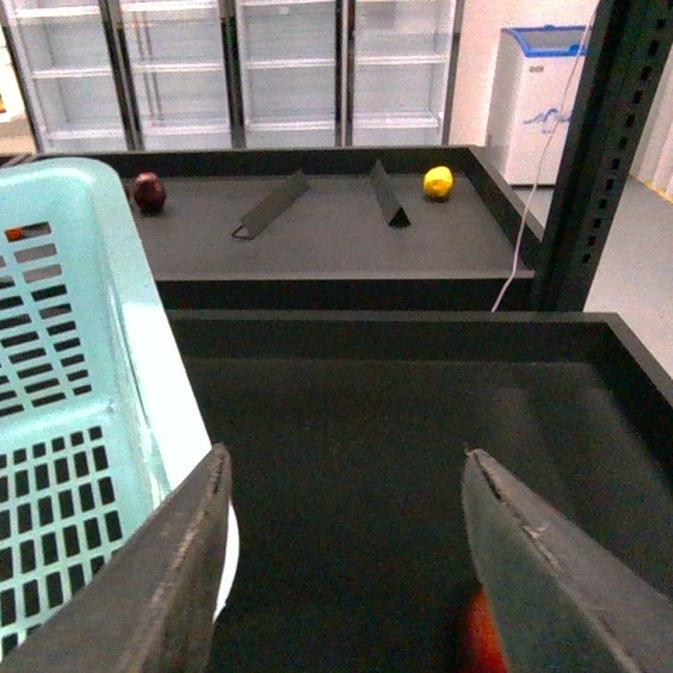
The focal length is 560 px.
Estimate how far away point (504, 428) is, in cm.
67.0
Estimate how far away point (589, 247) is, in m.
0.691
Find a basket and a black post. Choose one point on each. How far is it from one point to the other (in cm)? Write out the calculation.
Basket: at (25, 421), depth ≈ 39.9 cm
Black post: at (633, 34), depth ≈ 55.6 cm
Difference across the image ≈ 64.7 cm
Depth difference = 55.6 − 39.9 = 15.7 cm
Total distance = √(difference across the image² + depth difference²) = √(64.7² + 15.7²) = 66.6 cm
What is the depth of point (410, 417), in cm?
69.0
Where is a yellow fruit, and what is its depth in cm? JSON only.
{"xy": [436, 181], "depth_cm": 125.5}
